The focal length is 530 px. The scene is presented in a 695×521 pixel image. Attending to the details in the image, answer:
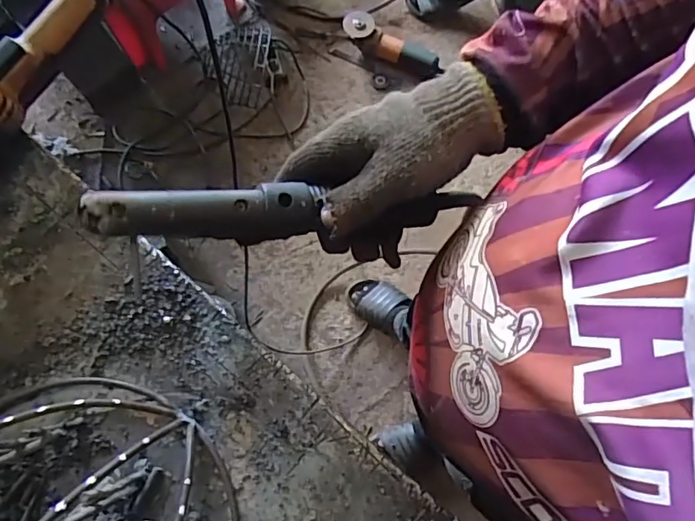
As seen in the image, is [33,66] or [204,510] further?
[33,66]

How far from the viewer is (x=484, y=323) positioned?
11.12 inches

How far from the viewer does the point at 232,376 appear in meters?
0.375

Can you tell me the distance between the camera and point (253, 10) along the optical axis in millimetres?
1543

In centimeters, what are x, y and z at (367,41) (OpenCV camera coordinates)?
(5.2, -59.3, 147.5)

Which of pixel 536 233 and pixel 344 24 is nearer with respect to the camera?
pixel 536 233

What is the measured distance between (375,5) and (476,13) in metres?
0.290

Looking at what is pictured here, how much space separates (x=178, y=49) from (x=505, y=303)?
1443mm

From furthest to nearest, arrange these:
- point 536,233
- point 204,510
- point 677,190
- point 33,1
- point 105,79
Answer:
point 105,79, point 33,1, point 204,510, point 536,233, point 677,190

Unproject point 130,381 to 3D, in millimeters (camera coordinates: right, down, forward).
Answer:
(-158, 88, 377)

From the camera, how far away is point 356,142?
0.342 meters

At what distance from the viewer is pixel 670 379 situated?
21.3 cm

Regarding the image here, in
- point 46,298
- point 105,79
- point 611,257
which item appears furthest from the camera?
point 105,79

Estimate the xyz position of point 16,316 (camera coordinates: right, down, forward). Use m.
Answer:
(-0.251, 0.043, 0.394)

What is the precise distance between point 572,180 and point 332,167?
0.146 metres

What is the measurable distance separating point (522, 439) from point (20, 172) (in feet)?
1.386

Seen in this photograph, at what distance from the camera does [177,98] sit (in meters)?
1.500

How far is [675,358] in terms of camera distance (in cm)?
21.4

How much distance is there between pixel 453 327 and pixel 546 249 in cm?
7.4

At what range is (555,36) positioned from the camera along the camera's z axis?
1.089 feet

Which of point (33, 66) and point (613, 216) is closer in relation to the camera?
point (613, 216)

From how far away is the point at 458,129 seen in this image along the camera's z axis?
1.091 feet

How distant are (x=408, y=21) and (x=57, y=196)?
4.477 ft
